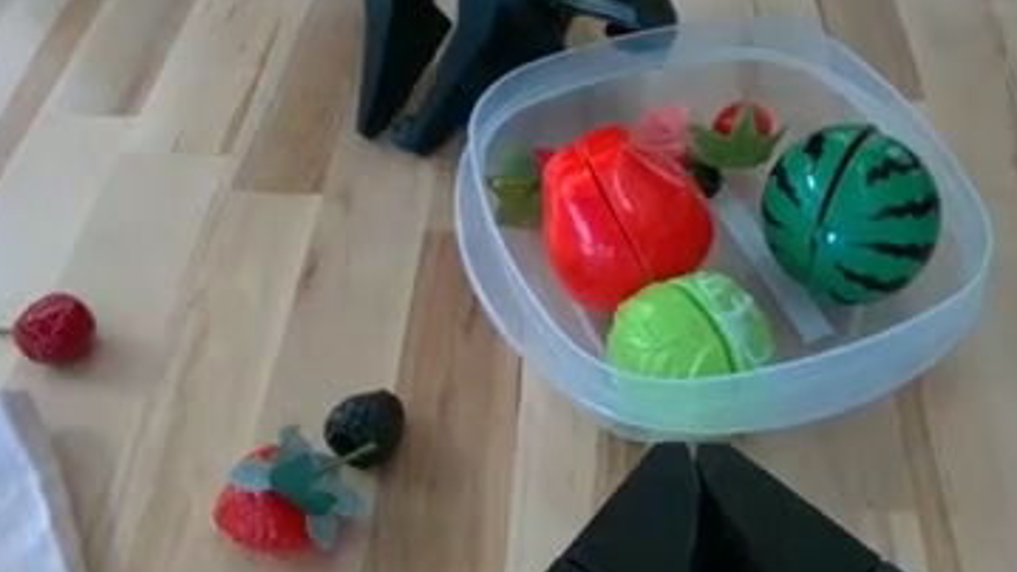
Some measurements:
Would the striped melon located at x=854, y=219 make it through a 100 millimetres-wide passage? yes
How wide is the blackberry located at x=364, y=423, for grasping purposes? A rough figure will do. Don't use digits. twenty-five millimetres
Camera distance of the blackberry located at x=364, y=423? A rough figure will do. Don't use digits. two hundred ninety-four millimetres
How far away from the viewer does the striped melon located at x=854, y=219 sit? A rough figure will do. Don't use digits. three hundred one millimetres
